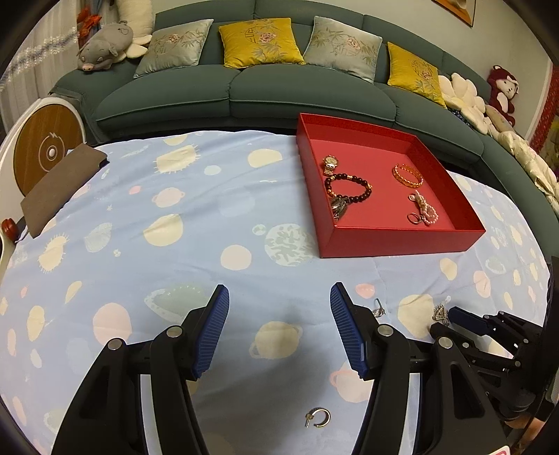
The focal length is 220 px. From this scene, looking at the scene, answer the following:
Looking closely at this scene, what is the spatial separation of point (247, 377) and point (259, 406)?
26mm

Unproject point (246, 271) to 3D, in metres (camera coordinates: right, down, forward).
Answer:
(-0.031, 0.033, 0.196)

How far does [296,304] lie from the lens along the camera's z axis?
0.592ft

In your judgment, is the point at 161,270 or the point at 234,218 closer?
the point at 161,270

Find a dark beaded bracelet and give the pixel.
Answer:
(348,189)

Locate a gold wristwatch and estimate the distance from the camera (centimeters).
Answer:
(330, 165), 28.6 centimeters

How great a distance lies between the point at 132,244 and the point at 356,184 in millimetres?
293

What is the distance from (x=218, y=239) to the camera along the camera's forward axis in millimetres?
213

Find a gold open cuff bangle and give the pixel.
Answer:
(407, 174)

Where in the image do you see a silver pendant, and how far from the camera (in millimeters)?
[339,207], 239 millimeters

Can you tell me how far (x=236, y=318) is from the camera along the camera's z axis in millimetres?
168

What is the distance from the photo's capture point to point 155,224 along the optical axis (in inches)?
8.41

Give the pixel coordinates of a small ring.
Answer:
(413, 218)

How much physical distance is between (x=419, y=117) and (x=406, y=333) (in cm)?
99.4

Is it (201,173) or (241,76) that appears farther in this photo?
(241,76)

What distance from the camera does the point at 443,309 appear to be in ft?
0.592

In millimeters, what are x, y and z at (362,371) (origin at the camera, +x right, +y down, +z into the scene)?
(30, 50, 64)

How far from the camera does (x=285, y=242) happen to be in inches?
8.66

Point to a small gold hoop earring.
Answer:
[319,417]

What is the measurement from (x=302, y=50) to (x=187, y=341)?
135.5cm

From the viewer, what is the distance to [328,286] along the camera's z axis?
19.4cm

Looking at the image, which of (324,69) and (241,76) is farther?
(324,69)

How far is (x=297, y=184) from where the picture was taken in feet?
0.894
